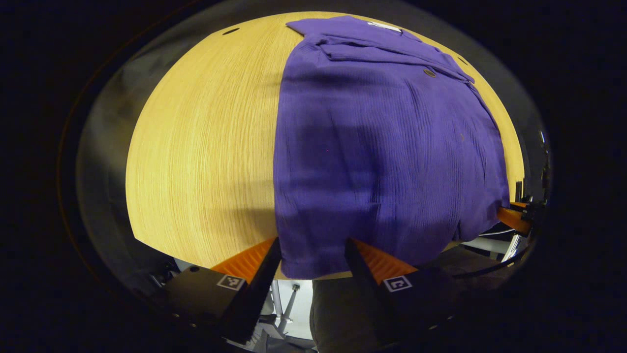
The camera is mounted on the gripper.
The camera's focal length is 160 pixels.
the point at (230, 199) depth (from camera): 157 millimetres.
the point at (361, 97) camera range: 150 millimetres.
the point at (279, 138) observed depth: 153 millimetres.
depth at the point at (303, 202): 145 millimetres.
